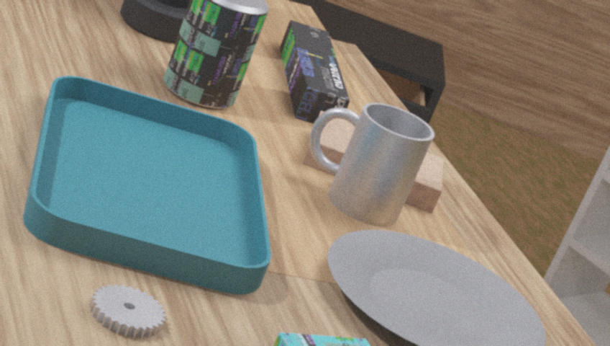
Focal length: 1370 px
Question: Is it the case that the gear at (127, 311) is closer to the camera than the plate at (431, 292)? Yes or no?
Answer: Yes.

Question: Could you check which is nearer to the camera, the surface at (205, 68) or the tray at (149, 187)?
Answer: The tray at (149, 187).

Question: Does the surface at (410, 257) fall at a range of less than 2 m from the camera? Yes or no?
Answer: Yes.

